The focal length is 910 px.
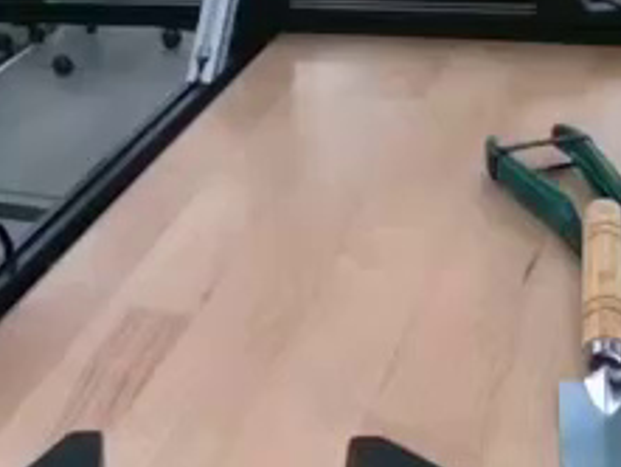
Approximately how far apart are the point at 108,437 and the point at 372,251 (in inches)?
6.80

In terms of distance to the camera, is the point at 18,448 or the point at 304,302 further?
the point at 304,302

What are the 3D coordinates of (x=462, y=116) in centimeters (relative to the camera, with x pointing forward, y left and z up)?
(59.4, -9.0, 7.0)

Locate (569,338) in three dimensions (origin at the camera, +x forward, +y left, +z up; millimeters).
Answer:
(400, -106, -45)

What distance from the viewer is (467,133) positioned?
57.5 centimetres

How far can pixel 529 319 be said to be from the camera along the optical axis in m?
0.412

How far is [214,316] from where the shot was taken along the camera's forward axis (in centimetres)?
42.1

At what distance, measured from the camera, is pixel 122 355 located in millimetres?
397

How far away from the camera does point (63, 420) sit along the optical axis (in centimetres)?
36.0

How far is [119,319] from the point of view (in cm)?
42.1

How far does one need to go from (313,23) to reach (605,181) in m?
0.322

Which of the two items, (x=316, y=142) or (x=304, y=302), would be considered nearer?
(x=304, y=302)

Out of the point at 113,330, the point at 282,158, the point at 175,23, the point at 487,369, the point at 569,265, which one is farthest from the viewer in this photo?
the point at 175,23

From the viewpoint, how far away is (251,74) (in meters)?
0.680

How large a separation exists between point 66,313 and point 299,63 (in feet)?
1.068

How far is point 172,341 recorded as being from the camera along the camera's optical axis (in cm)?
40.4

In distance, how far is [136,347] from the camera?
1.315 ft

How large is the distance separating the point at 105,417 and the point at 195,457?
46 millimetres

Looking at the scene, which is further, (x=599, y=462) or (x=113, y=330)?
(x=113, y=330)

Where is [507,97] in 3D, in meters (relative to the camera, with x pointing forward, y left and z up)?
(0.615, -0.120, 0.084)

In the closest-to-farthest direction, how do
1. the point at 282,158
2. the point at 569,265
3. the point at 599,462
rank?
1. the point at 599,462
2. the point at 569,265
3. the point at 282,158

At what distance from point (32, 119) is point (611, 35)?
2161 millimetres

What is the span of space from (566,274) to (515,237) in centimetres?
3.7
